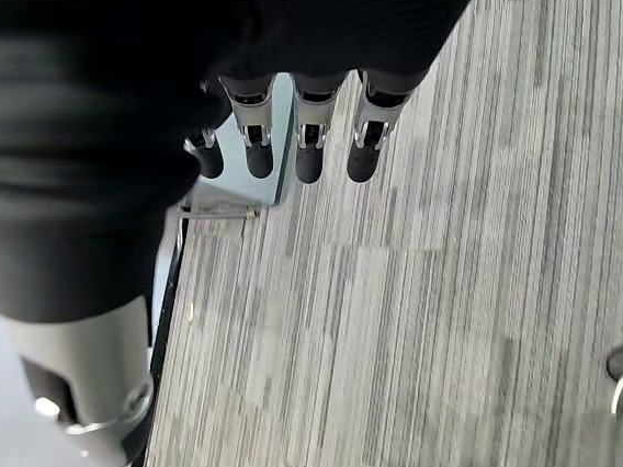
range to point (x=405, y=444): 25.7 inches
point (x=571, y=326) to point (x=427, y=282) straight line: 8.6 inches
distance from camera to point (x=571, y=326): 20.9 inches
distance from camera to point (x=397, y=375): 27.0 inches
